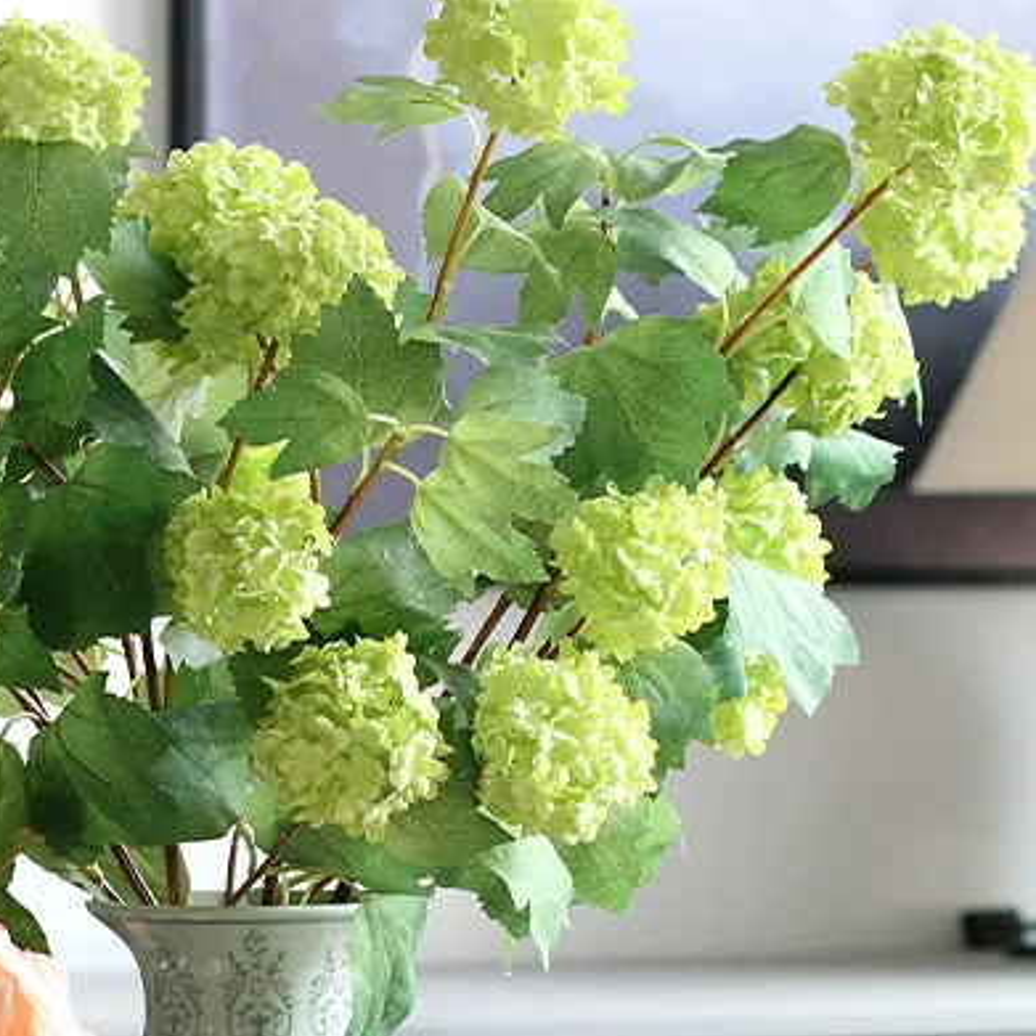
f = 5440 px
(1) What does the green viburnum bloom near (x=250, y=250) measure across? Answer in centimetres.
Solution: 9.2
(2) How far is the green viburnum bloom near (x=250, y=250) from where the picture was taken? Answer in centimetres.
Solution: 171.4
